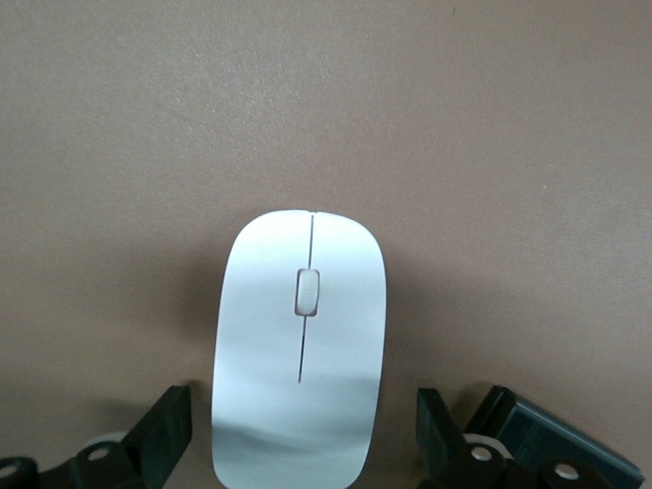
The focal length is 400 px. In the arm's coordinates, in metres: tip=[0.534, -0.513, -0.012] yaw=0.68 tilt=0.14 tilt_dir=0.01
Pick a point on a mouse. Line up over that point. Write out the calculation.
Mouse: at (301, 347)
Going straight down, the gripper lands at: (304, 398)
Offset right in the image ≈ -0.001 m
Offset up in the image ≈ 0.029 m
Image right, in the arm's axes = (cos(yaw), sin(yaw)) = (cos(0.68), sin(0.68)) = (0.778, 0.629)
Image up, in the arm's axes = (-sin(yaw), cos(yaw)) = (-0.629, 0.778)
Move = offset right × image right + offset up × image up = -0.001 × (0.778, 0.629) + 0.029 × (-0.629, 0.778) = (-0.019, 0.022) m
Target = tip + move = (0.534, -0.513) + (-0.019, 0.022) = (0.515, -0.491) m
Distance to move = √((-0.019)² + 0.022²) = 0.029 m
Lined up already (within 0.02 m)? 0.029 ≥ 0.02, so no
